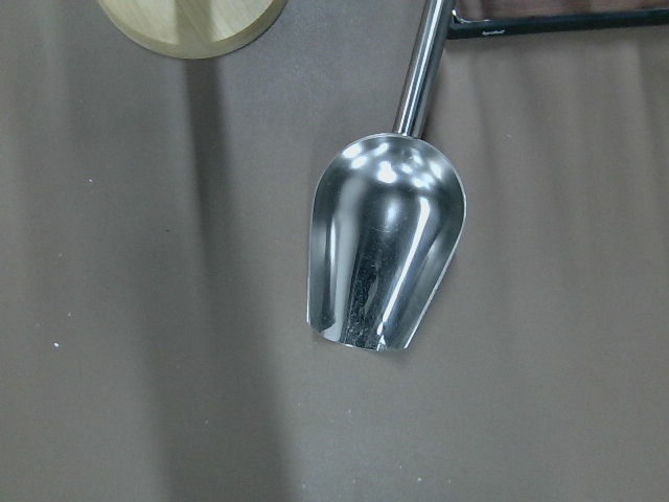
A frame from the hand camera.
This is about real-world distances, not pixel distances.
The spot at pixel [62, 142] lies at a distance from the spot at pixel [41, 127] of about 1.9 cm.
As far as I can tell, the spot at pixel [541, 276] is 34.5 cm from the camera.
The spot at pixel [637, 126] appears at a camera distance of 34.7 cm.
The camera sees the spot at pixel [41, 127] at a depth of 34.6 cm.
